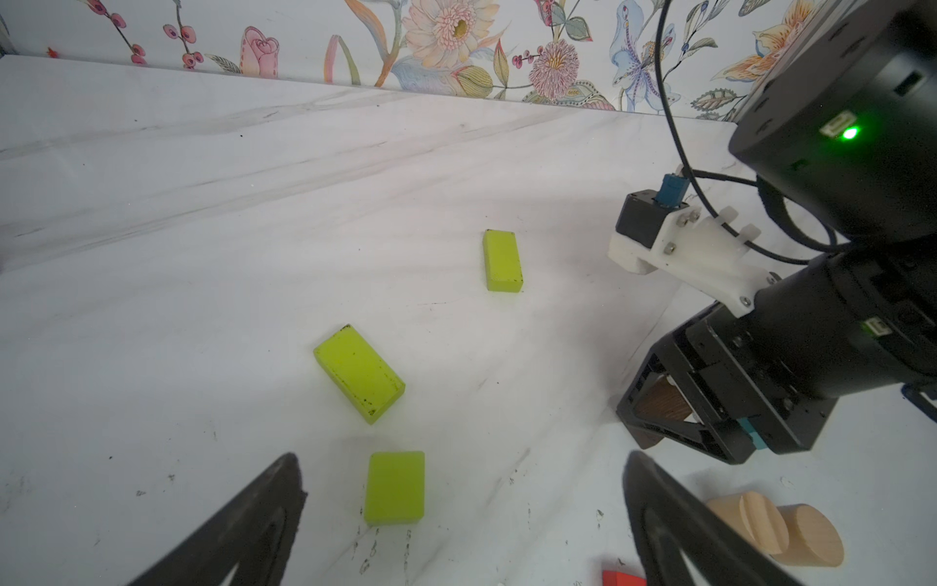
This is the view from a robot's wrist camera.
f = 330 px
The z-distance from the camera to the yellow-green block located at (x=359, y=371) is 22 centimetres.
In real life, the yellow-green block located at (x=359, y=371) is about 6 centimetres long.
